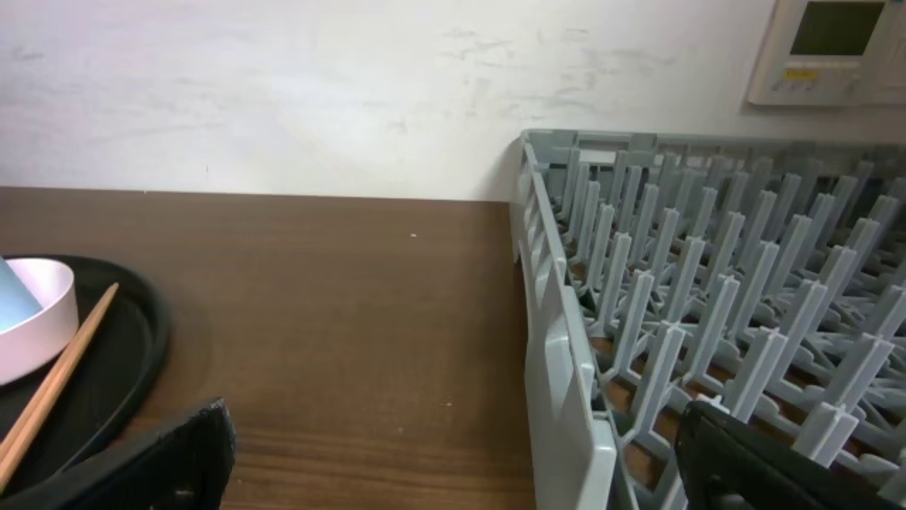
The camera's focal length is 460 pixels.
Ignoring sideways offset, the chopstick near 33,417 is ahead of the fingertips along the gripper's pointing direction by fourteen centimetres.
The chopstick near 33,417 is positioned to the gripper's left.
